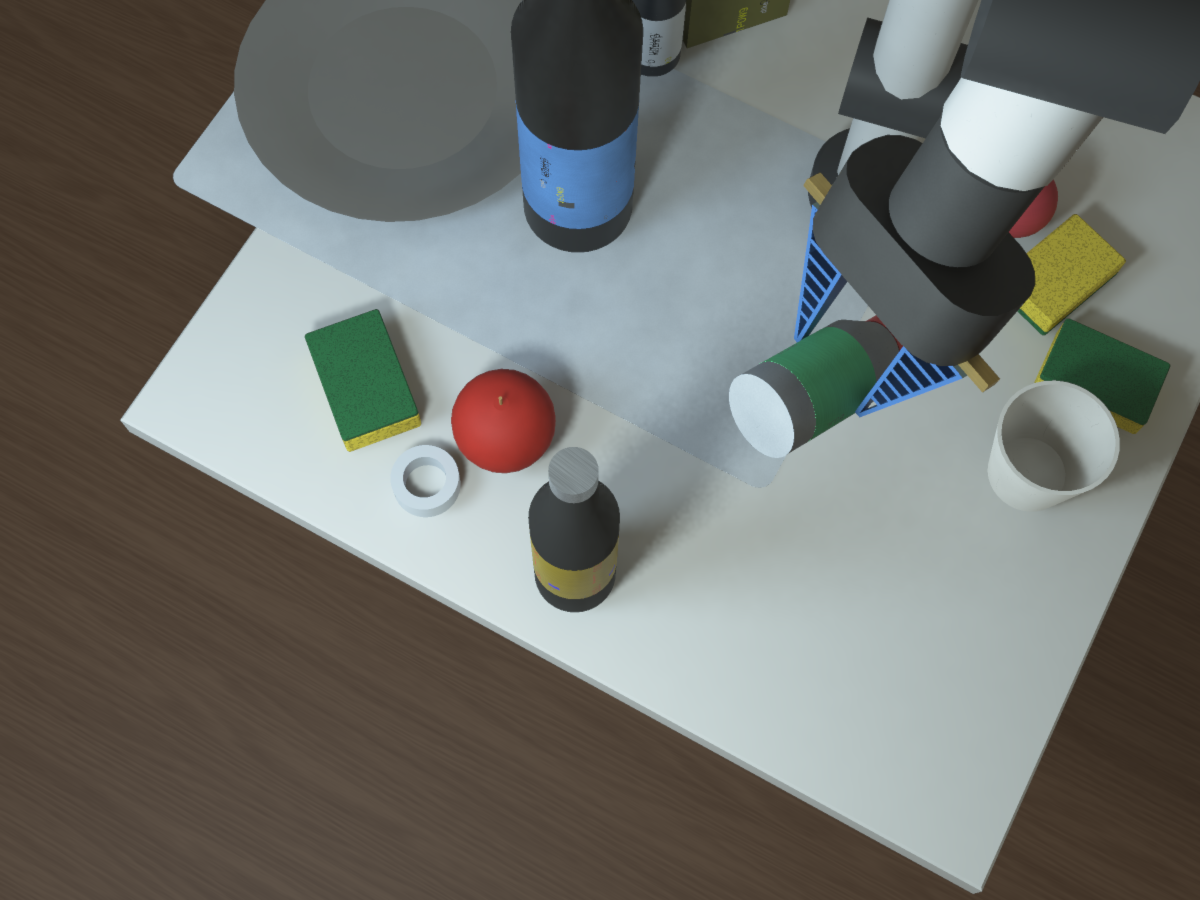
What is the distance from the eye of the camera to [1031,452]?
115.4 centimetres

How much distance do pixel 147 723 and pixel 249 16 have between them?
1.000 m

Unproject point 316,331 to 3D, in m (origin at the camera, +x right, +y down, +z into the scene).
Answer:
(-0.215, -0.090, 1.153)

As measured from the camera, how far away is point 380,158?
1.233 metres

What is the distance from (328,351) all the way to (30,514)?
3.026 feet

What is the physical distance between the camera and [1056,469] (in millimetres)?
1150

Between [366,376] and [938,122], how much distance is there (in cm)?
61.7

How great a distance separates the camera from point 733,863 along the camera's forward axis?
69.63 inches

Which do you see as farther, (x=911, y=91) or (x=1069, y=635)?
(x=1069, y=635)

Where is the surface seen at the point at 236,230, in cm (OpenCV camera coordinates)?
(-48.7, -29.4, 204.0)

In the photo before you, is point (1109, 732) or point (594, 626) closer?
point (594, 626)

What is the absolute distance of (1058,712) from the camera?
1.091 metres

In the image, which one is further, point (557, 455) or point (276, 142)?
point (276, 142)

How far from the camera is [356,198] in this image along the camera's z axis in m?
1.208

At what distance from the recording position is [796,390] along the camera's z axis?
0.729m

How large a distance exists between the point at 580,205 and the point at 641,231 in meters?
0.093

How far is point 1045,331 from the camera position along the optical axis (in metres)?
1.183
